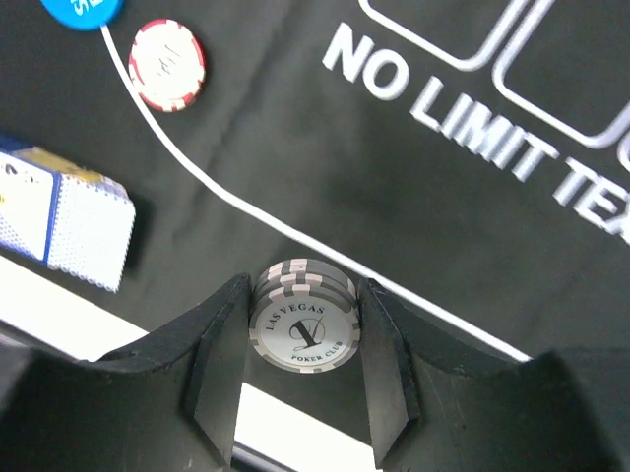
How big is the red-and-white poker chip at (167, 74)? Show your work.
True size ≈ 4.6 cm
Opposite edges: (167, 20), (167, 111)
Apparent size = 111 − 20 = 91 px
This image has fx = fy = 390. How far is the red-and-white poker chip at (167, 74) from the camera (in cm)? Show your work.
Distance = focal length × true size ÷ apparent size = 390 × 4.6 ÷ 91 = 19.7 cm
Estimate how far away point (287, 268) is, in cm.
13.5
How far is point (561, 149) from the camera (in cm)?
20.4
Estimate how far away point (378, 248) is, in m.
0.238
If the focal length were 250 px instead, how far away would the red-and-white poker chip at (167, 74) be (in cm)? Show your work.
Distance = focal length × true size ÷ apparent size = 250 × 4.6 ÷ 91 = 12.6 cm
